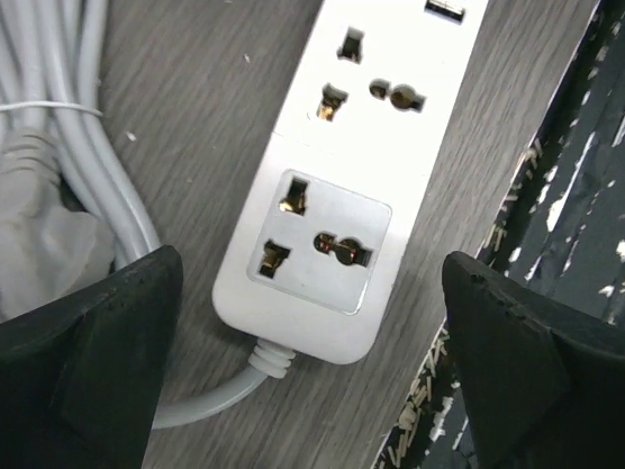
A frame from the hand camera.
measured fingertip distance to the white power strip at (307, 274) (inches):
0.5
